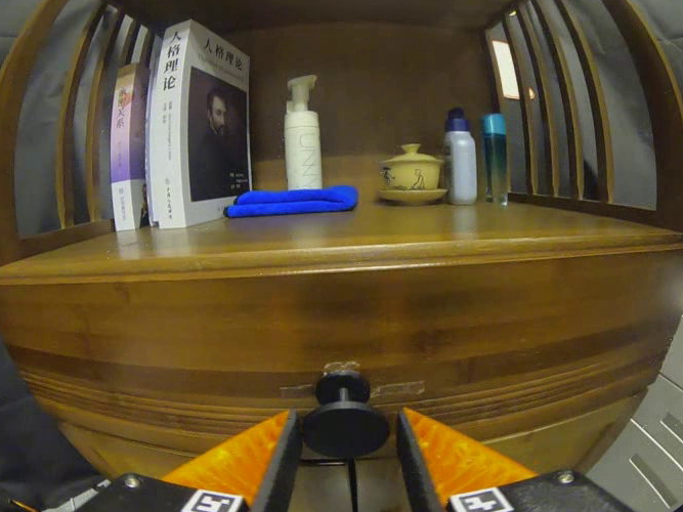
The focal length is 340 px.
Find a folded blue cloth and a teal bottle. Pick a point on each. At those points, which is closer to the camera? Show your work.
Folded blue cloth: at (293, 201), depth ≈ 34.7 cm
Teal bottle: at (495, 157), depth ≈ 38.4 cm
Compare the depths: 34.7 < 38.4
Closer to the camera: folded blue cloth
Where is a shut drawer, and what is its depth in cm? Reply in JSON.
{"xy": [337, 341], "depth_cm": 16.1}
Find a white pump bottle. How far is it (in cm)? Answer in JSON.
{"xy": [302, 136], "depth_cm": 36.1}
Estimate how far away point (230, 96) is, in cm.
34.2
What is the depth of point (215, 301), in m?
0.155
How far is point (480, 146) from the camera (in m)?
0.406
